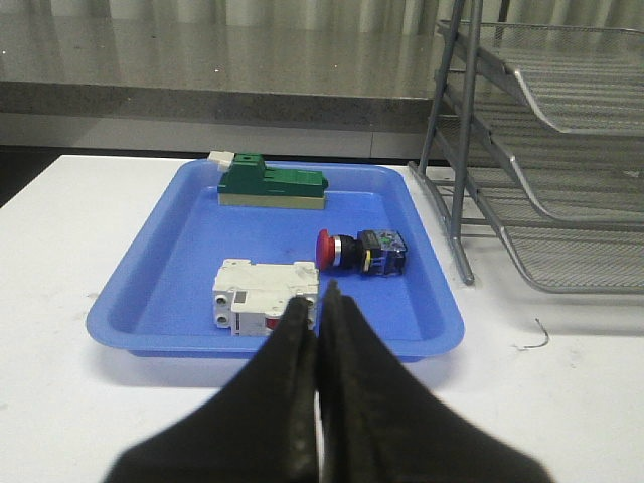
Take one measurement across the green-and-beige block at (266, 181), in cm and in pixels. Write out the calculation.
Actual size ≈ 11.9 cm
Edge pixels: (222, 179), (328, 184)
Apparent size = √((328 - 222)² + (184 - 179)²) = 106 px
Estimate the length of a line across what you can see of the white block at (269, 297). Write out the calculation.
Actual size ≈ 7.4 cm
Edge pixels: (213, 296), (316, 299)
Apparent size = √((316 - 213)² + (299 - 296)²) = 103 px
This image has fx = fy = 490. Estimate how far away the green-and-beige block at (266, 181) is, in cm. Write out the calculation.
Distance from the camera = focal length × actual size / apparent size = 490 × 11.9 / 106 = 55.0 cm
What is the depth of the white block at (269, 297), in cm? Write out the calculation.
Distance from the camera = focal length × actual size / apparent size = 490 × 7.4 / 103 = 35.2 cm
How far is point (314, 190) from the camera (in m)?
0.547
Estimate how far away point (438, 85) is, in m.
0.560
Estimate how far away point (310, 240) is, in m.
0.495
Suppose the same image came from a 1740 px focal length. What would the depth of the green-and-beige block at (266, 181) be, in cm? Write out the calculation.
Distance from the camera = focal length × actual size / apparent size = 1740 × 11.9 / 106 = 195.3 cm
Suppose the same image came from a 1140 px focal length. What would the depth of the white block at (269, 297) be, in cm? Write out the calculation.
Distance from the camera = focal length × actual size / apparent size = 1140 × 7.4 / 103 = 81.9 cm
